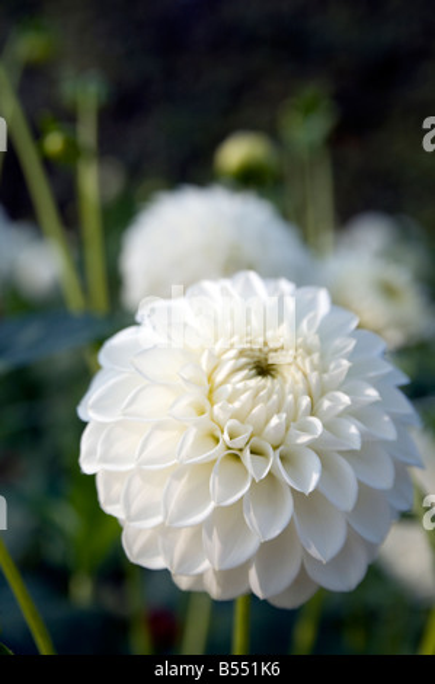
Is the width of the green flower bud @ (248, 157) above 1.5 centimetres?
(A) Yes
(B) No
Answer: (A)
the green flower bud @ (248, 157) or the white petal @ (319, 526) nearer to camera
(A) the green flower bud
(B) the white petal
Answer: (B)
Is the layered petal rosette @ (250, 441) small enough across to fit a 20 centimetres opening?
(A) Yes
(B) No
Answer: (A)
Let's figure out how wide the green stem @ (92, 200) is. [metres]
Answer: 0.008 metres.
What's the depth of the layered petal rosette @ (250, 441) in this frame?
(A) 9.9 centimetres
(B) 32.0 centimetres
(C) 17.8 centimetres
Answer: (B)
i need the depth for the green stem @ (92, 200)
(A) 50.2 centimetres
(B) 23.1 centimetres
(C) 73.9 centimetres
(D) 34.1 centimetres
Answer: (A)
